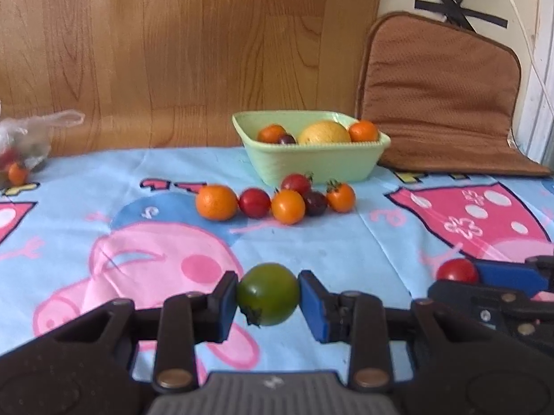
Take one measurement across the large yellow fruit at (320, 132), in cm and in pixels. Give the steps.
True size ≈ 5.5 cm
Edges: (301, 133), (347, 131)
Size in the image = √((347 - 301)² + (133 - 131)²) = 46 px
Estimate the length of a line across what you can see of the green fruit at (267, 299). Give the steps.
True size ≈ 2.7 cm
Edges: (266, 263), (269, 325)
Size in the image = √((269 - 266)² + (325 - 263)²) = 62 px
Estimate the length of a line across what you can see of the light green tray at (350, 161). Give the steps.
True size ≈ 16.5 cm
Edges: (245, 150), (389, 143)
Size in the image = √((389 - 245)² + (150 - 143)²) = 144 px
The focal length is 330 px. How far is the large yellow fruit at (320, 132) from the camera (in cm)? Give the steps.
Depth = focal length · true size / size in the image = 330 · 5.5 / 46 = 39.5 cm
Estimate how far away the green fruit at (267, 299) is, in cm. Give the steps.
Depth = focal length · true size / size in the image = 330 · 2.7 / 62 = 14.4 cm
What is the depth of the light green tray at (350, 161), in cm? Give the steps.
Depth = focal length · true size / size in the image = 330 · 16.5 / 144 = 37.8 cm
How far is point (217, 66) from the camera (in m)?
0.477
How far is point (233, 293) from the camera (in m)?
0.131
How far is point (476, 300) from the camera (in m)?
0.130
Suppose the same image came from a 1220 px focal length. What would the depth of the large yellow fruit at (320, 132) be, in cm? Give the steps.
Depth = focal length · true size / size in the image = 1220 · 5.5 / 46 = 145.9 cm
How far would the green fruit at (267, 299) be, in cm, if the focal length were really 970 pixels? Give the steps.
Depth = focal length · true size / size in the image = 970 · 2.7 / 62 = 42.2 cm
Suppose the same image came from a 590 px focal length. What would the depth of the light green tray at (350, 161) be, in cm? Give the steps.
Depth = focal length · true size / size in the image = 590 · 16.5 / 144 = 67.6 cm
